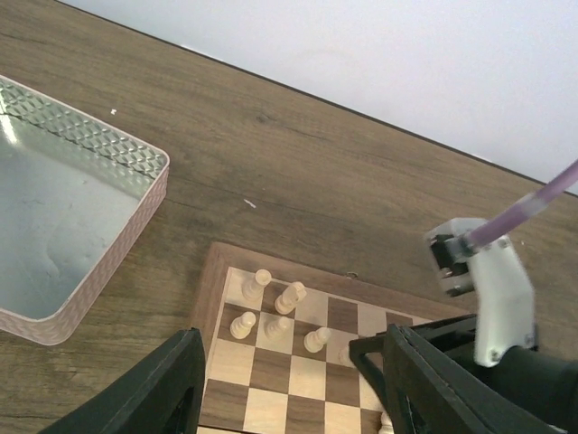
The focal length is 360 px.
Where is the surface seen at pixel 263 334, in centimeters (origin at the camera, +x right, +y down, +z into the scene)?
(-2.4, 9.2, 28.4)

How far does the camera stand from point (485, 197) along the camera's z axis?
1.868 feet

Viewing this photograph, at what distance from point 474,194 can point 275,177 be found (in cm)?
34.3

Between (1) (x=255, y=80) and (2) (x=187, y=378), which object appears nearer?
(2) (x=187, y=378)

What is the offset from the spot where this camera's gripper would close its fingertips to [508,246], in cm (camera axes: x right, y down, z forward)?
(12.2, -2.0, 10.3)

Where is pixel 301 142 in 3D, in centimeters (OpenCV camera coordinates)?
(1.1, -10.5, 47.8)

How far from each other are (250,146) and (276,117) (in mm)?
78

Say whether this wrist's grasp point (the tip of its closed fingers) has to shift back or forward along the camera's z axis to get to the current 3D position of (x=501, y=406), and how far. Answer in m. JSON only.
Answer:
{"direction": "back", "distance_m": 0.041}

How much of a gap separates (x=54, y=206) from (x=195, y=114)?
0.196 metres

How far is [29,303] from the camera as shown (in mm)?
258

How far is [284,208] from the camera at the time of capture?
40.1cm

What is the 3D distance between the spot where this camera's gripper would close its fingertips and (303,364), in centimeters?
20.4

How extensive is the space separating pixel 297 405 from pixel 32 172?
0.305 meters

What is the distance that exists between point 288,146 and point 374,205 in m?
0.135

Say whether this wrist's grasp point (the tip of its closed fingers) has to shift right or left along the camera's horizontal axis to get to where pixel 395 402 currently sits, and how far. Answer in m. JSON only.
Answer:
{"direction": "right", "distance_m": 0.025}

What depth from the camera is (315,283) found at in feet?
1.084

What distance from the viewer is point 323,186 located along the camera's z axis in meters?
0.445

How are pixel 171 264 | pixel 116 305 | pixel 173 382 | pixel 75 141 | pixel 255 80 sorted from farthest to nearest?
pixel 255 80
pixel 75 141
pixel 171 264
pixel 116 305
pixel 173 382

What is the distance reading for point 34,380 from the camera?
23.5cm

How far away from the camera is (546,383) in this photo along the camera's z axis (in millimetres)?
155

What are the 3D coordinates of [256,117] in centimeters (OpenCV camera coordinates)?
(-4.9, -13.8, 47.3)

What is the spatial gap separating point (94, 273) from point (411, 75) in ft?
1.694

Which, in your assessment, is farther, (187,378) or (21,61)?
(21,61)

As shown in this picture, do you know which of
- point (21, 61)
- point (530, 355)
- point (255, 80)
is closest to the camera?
point (530, 355)

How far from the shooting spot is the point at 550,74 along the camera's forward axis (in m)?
0.536

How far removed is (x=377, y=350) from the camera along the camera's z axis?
23.6 cm

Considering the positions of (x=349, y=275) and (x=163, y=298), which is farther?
(x=349, y=275)
